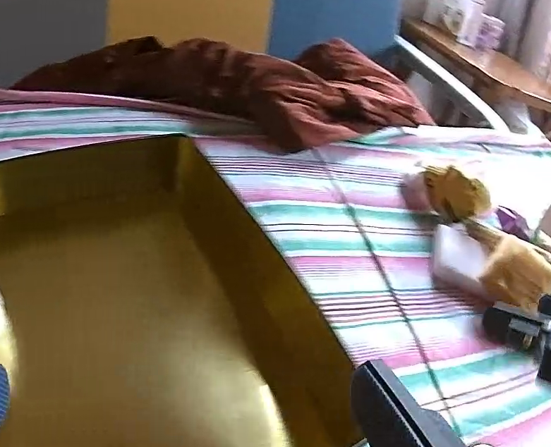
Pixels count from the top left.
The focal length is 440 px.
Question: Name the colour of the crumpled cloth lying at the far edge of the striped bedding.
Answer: Dark reddish brown

Question: Between the shiny gold rectangular tray at <110, 292> and point <461, 387>, how far is it in inches? Use a full sentence.
Answer: Point <461, 387> and the shiny gold rectangular tray at <110, 292> sit about 10.4 inches from each other.

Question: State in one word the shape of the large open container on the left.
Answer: Rectangular

Question: Camera distance of the shiny gold rectangular tray at <110, 292> in inches? Use a full sentence.
Answer: The depth of the shiny gold rectangular tray at <110, 292> is 10.9 inches.

Question: Is it the case that point <312, 5> lies farther from the camera than point <461, 387>? (Y/N)
Answer: Y

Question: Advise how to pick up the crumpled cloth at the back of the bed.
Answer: Pinch a raised fold firmly and lift slowly so the loose fabric doesn't snag or drag other things along.

